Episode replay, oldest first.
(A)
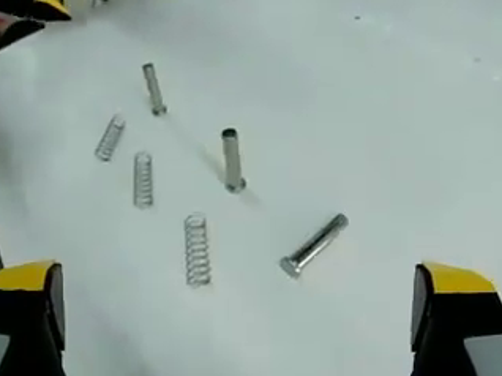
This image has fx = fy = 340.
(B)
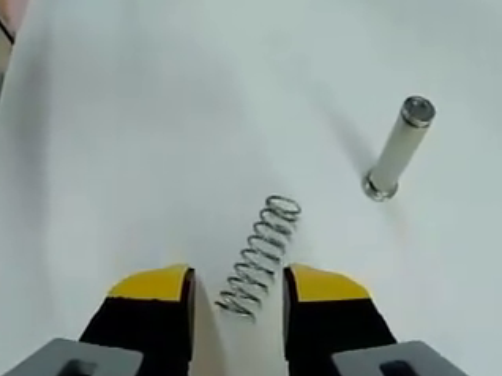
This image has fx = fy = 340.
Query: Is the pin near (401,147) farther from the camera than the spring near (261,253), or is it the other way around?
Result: the spring
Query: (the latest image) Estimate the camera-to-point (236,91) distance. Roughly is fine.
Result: 18 cm
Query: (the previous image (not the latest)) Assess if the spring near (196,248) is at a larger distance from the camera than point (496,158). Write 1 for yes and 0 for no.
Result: 0
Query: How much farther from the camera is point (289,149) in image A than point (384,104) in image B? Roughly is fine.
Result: 13 cm
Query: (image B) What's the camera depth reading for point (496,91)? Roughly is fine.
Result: 16 cm
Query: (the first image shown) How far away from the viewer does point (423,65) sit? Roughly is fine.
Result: 39 cm
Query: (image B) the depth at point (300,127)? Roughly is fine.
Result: 16 cm
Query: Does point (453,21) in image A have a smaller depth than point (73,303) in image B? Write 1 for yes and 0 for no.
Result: 0
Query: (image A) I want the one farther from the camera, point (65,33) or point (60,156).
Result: point (65,33)
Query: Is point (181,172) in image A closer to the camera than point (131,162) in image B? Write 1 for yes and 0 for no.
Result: 0
